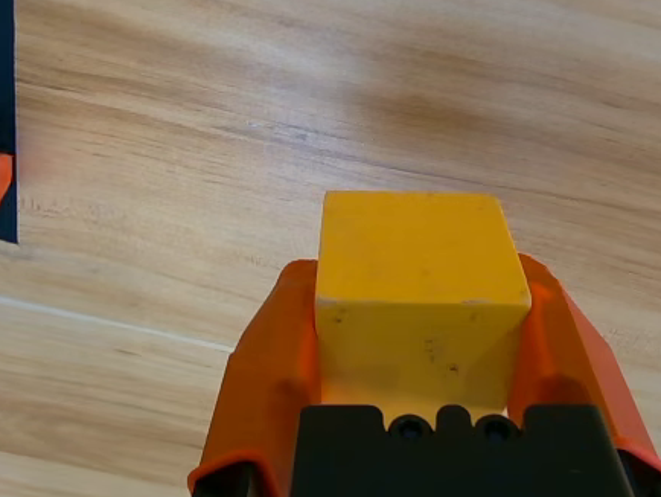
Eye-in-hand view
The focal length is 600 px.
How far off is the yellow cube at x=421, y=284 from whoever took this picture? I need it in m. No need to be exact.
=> 0.11
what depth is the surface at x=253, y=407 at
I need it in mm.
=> 99
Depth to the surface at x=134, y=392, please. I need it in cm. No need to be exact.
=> 28
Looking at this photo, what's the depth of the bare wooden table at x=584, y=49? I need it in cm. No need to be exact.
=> 20
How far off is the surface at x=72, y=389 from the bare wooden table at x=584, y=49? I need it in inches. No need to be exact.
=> 10
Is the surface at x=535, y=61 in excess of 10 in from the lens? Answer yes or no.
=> no
